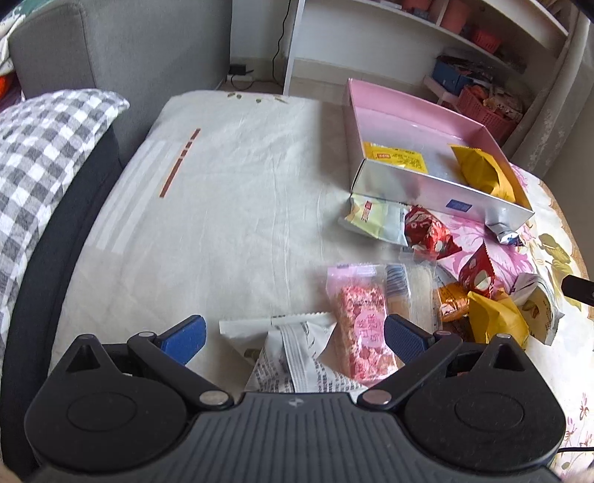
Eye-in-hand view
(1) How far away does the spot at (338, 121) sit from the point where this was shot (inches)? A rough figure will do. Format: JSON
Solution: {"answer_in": 13}
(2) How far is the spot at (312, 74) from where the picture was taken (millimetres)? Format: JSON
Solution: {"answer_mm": 1030}
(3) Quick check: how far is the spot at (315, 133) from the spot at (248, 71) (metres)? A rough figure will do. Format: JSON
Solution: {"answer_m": 0.90}
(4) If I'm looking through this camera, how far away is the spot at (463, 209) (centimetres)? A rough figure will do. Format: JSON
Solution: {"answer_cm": 27}
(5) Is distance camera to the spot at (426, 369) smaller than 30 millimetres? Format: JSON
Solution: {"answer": false}
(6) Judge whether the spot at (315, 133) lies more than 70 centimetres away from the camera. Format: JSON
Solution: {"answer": false}
